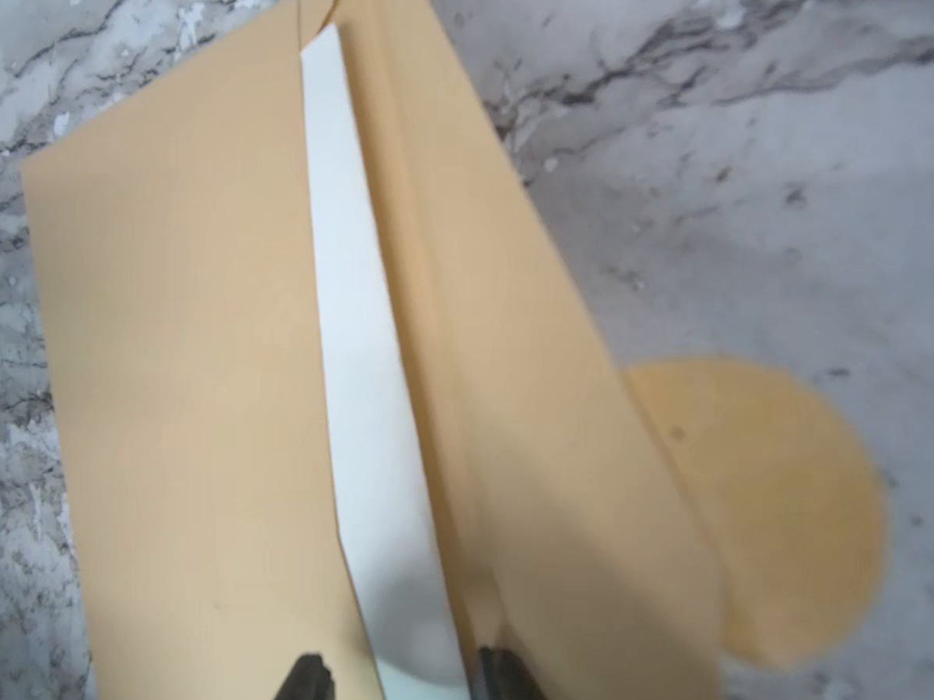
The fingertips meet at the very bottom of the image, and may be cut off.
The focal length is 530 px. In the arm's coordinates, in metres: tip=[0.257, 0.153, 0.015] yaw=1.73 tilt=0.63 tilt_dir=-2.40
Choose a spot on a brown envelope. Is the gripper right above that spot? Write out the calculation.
Brown envelope: at (170, 194)
Going straight down, the gripper lands at: (410, 667)
Offset right in the image ≈ -0.062 m
Offset up in the image ≈ 0.096 m
Image right, in the arm's axes = (cos(yaw), sin(yaw)) = (cos(1.73), sin(1.73)) = (-0.159, 0.987)
Image up, in the arm's axes = (-sin(yaw), cos(yaw)) = (-0.987, -0.159)
Move = offset right × image right + offset up × image up = -0.062 × (-0.159, 0.987) + 0.096 × (-0.987, -0.159) = (-0.085, -0.076) m
Target = tip + move = (0.257, 0.153) + (-0.085, -0.076) = (0.172, 0.077) m
Length of the move = √((-0.085)² + (-0.076)²) = 0.114 m
Lined up (within 0.02 m)? 0.114 ≥ 0.02, so no
